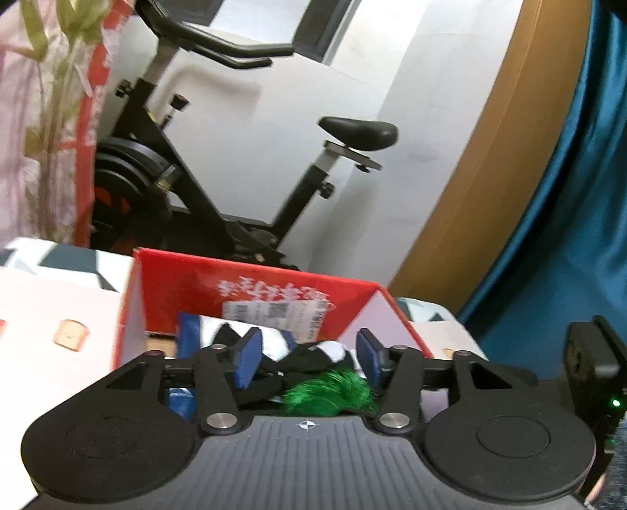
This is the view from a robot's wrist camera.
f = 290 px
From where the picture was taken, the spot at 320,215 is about 127.5 cm away.
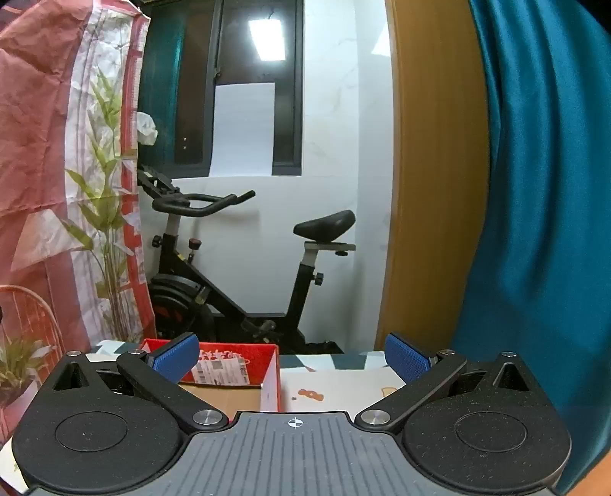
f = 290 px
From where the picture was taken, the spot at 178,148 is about 146.1 cm away.
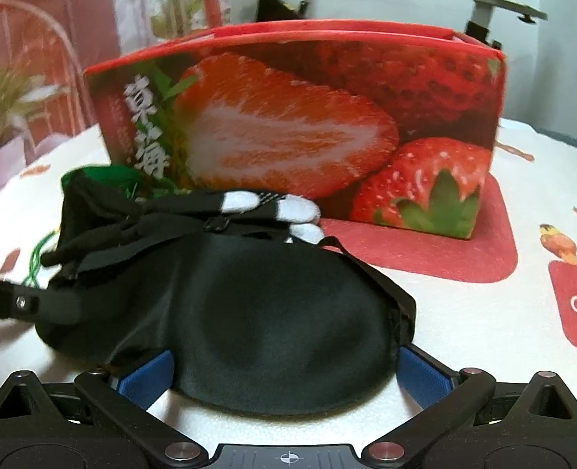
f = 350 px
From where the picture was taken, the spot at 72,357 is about 16.1 cm away.
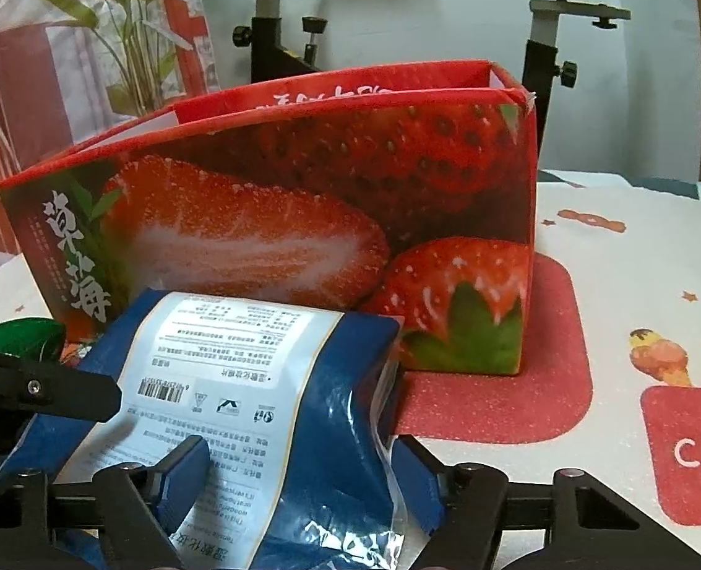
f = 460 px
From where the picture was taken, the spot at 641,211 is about 35.7 cm away.
